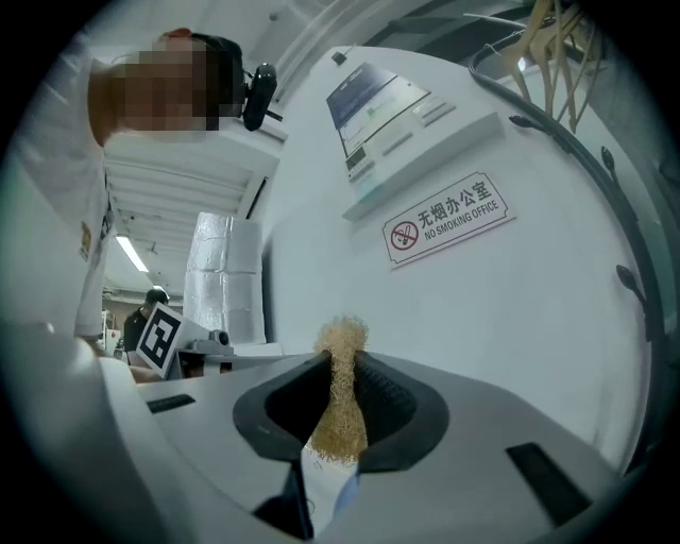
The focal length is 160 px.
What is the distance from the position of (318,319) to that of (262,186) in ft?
5.004

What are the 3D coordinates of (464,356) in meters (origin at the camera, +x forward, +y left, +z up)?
(0.213, -0.208, -0.143)

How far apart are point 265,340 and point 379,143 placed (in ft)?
2.754

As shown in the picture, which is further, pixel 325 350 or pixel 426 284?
pixel 426 284

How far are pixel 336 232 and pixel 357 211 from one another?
0.109 metres

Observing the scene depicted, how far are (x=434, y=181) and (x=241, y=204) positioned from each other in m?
2.068

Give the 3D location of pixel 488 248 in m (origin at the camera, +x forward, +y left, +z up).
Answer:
(0.210, -0.243, 0.040)

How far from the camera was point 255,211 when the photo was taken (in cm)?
143.1

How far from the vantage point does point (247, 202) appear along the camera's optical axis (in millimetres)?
1579

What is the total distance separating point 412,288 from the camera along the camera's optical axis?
0.998 ft

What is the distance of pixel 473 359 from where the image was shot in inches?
7.94

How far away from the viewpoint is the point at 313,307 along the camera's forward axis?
1.723 feet

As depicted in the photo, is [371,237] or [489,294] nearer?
[489,294]

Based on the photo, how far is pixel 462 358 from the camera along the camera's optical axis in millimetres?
215

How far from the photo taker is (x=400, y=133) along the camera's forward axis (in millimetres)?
297

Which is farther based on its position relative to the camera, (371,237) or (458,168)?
(371,237)

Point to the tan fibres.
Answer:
(343, 400)

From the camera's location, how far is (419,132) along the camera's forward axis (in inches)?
10.29
